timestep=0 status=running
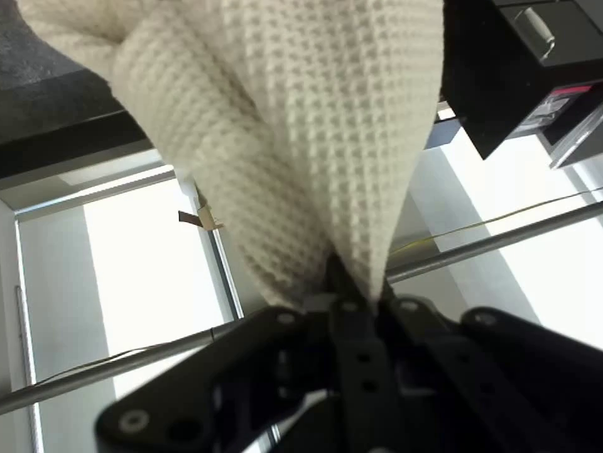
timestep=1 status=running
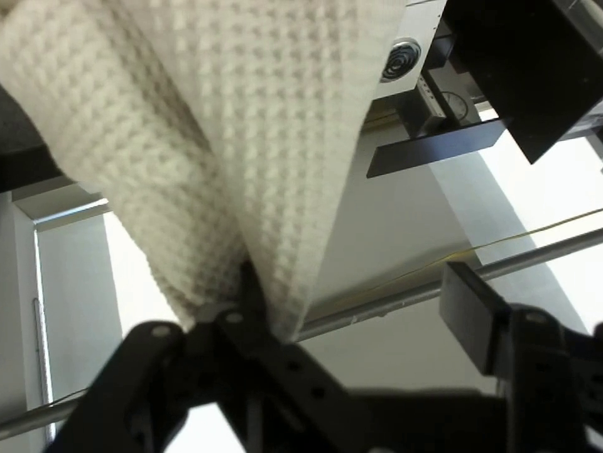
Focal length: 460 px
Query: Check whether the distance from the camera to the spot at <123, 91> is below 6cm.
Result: nope
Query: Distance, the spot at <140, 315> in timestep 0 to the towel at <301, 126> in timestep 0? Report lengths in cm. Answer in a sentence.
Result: It's about 140cm.
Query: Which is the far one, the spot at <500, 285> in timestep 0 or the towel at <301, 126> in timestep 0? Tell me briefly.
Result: Probably the spot at <500, 285> in timestep 0.
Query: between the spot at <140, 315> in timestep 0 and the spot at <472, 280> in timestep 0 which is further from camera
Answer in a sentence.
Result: The spot at <472, 280> in timestep 0 is the more distant one.
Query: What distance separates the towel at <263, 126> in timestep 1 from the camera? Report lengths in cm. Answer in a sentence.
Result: The depth is 12cm.
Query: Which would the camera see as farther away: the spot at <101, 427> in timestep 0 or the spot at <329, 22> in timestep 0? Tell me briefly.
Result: The spot at <329, 22> in timestep 0.
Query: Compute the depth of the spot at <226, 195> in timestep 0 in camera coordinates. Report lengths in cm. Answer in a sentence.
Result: I'd estimate 17cm.
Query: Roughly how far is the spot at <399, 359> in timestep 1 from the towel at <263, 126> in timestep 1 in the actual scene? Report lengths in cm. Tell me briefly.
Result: Close to 140cm.
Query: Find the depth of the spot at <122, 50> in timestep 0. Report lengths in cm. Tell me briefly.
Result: 16cm or so.
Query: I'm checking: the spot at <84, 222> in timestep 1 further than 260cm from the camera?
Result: nope
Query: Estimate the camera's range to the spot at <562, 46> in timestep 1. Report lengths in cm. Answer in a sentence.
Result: Its depth is about 129cm.
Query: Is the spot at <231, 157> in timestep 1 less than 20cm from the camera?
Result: yep
